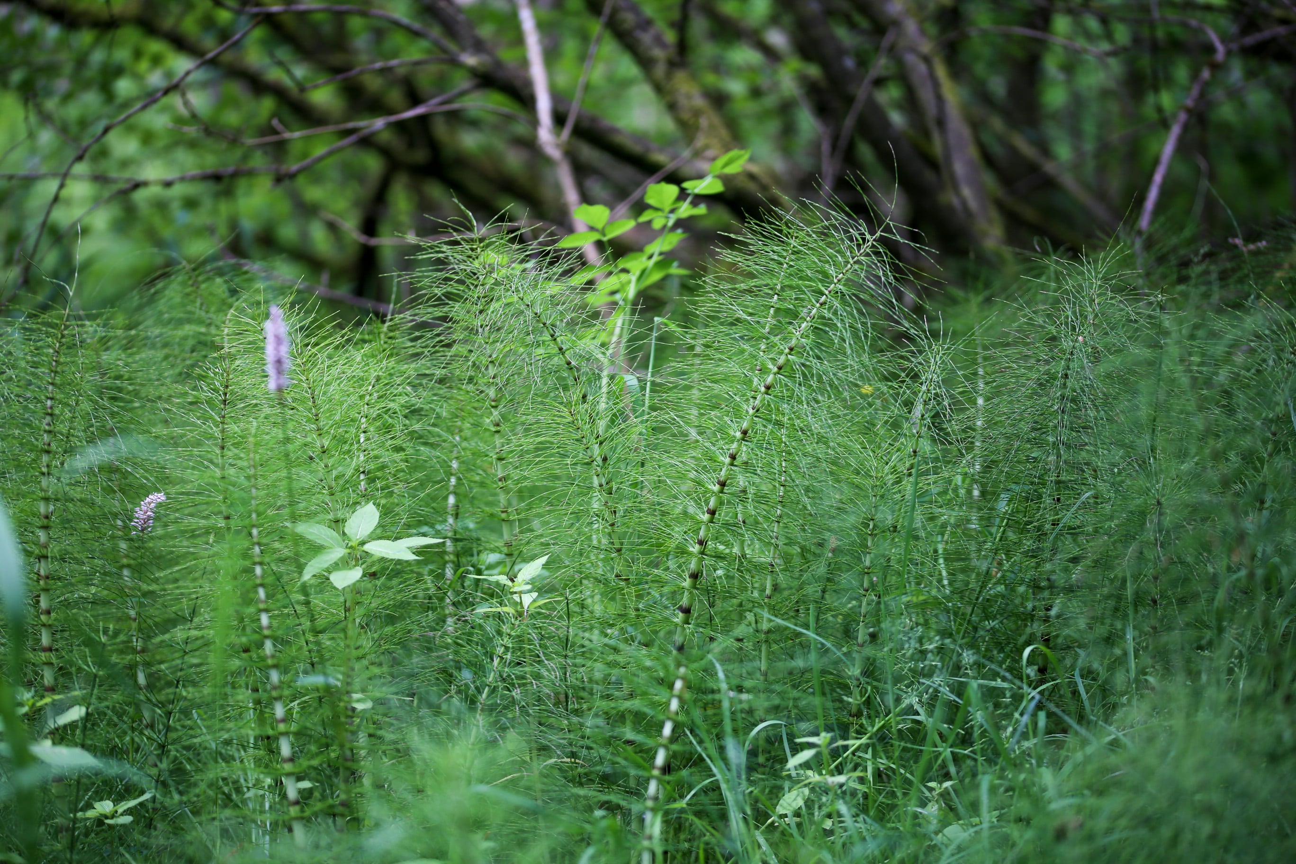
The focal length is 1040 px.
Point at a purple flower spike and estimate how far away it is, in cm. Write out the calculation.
Position in the image: (276, 351)
Edges: (275, 306), (277, 391)
Size in pixels = √((277 - 275)² + (391 - 306)²) = 85 px
True size ≈ 7.4 cm
Depth = focal length · true size / size in pixels = 1040 · 7.4 / 85 = 90.5 cm
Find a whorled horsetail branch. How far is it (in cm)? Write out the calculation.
Position in the image: (271, 652)
Edges: (252, 442), (298, 842)
Size in pixels = √((298 - 252)² + (842 - 442)²) = 403 px
True size ≈ 36.2 cm
Depth = focal length · true size / size in pixels = 1040 · 36.2 / 403 = 93.4 cm
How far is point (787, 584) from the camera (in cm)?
111.6
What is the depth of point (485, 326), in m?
1.207
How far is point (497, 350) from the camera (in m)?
1.198
